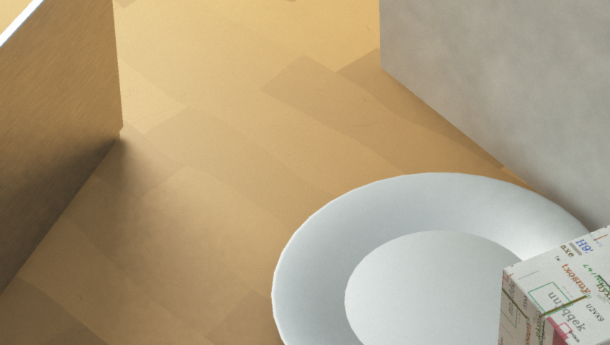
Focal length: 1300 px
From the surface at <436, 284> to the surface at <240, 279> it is 153 millimetres.
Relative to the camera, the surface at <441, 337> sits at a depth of 960 millimetres.
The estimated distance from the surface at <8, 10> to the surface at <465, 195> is 535 millimetres.
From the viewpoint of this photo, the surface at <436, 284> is 999 millimetres away.
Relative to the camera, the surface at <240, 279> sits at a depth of 1020 millimetres.
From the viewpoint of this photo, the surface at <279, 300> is 978 millimetres away.
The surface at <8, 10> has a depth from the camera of 1318 millimetres.
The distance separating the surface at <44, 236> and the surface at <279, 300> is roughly 217 millimetres.
